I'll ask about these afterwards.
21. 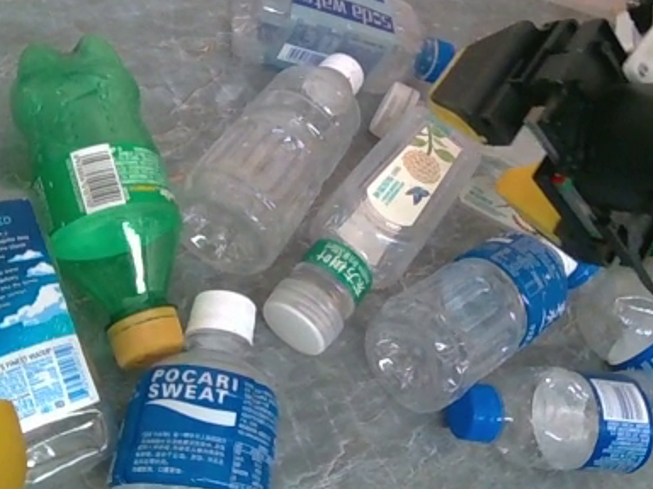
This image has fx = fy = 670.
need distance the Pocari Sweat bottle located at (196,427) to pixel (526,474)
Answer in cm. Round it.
about 22 cm
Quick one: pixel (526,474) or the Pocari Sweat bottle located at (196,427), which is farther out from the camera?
pixel (526,474)
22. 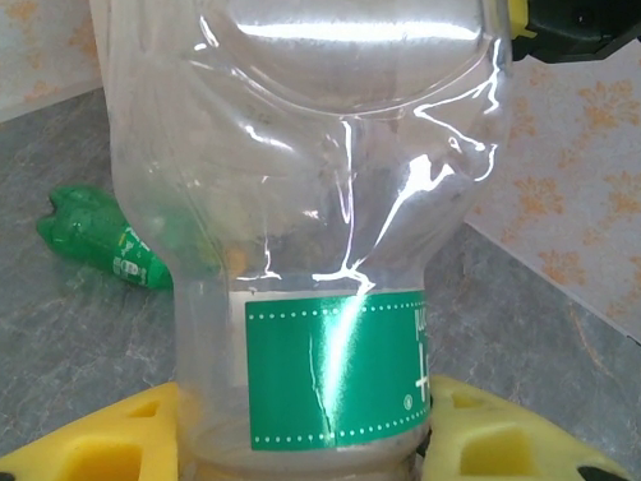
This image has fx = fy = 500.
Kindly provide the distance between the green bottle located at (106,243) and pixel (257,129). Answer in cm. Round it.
about 35 cm
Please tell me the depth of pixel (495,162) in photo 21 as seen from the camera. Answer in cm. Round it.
about 44 cm
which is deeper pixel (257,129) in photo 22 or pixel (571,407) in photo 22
pixel (571,407) in photo 22
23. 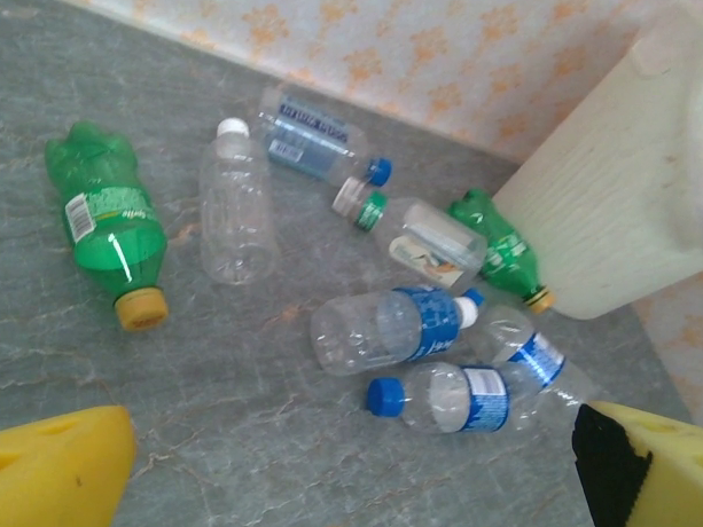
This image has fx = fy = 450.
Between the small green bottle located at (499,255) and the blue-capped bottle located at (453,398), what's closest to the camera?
the blue-capped bottle
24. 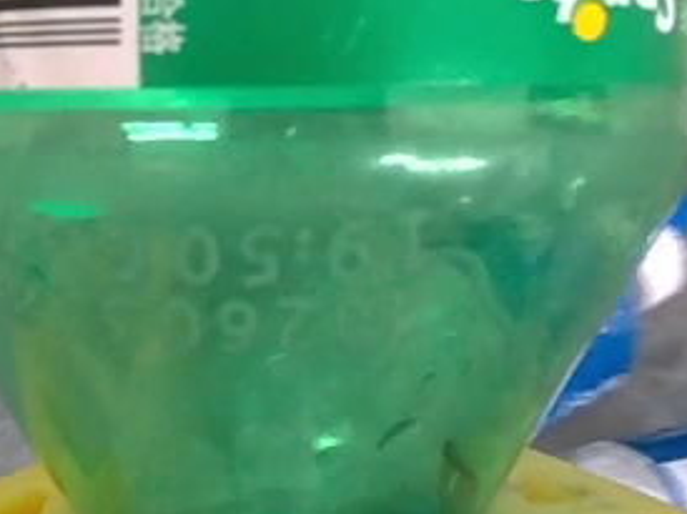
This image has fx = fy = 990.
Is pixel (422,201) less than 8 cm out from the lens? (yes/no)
yes
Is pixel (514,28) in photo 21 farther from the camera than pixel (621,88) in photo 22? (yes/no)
no
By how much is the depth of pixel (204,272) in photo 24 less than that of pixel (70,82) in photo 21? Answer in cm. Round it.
25 cm
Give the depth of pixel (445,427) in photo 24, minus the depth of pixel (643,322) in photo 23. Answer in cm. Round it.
-66 cm
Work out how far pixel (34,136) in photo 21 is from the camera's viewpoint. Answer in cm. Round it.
about 31 cm
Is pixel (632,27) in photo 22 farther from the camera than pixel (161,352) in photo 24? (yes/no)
yes
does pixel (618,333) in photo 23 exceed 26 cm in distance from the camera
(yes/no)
yes
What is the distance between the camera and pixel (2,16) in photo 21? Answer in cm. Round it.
about 37 cm
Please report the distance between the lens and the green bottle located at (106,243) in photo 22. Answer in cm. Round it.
about 38 cm
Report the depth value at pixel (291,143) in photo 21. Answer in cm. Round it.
about 35 cm
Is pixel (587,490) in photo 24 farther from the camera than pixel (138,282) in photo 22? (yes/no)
no
